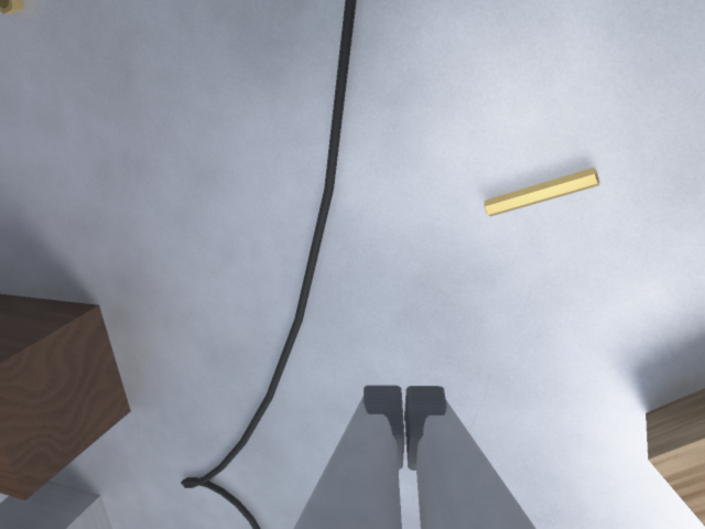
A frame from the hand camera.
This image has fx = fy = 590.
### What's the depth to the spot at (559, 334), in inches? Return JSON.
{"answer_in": 7.6}

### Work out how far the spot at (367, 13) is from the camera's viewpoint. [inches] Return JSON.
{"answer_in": 6.9}

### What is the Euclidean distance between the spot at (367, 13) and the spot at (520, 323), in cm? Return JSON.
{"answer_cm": 11.0}

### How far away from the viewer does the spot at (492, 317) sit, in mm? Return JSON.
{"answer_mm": 199}

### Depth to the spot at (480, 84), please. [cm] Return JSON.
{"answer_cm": 17.1}

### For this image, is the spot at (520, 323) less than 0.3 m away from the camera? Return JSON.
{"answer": true}

